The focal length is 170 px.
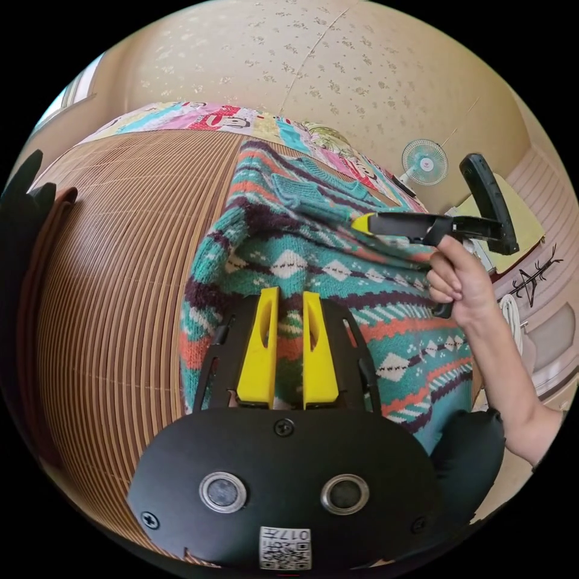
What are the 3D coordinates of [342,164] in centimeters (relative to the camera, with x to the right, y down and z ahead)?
(26.9, -68.5, 71.0)

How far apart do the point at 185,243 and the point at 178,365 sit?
0.14m

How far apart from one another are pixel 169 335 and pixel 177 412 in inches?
2.89

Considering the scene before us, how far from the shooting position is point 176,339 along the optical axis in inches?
5.47

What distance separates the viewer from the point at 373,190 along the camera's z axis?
64.6 centimetres

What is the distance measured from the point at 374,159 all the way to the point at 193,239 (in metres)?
1.83

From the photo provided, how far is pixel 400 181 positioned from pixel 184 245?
67.90 inches

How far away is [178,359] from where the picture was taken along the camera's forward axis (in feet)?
0.43

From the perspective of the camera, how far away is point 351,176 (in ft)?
2.06

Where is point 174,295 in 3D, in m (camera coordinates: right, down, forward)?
(-0.124, 0.000, 0.155)

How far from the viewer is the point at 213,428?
0.04 meters

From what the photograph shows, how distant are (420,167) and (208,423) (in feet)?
6.03

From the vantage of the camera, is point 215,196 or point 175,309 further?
point 215,196

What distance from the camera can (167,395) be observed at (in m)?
0.11

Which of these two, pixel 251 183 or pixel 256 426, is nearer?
pixel 256 426

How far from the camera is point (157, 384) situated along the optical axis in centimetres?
11.3

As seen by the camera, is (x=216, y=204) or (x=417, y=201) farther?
(x=417, y=201)

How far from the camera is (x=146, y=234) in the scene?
0.17 m

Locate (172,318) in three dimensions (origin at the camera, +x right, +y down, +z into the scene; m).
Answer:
(-0.118, 0.022, 0.145)

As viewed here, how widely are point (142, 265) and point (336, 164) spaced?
85.6 cm

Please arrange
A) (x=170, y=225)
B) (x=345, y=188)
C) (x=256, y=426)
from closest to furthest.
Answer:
(x=256, y=426) → (x=170, y=225) → (x=345, y=188)

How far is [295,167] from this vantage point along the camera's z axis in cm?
33.0

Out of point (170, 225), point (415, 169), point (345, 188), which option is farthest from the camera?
point (415, 169)
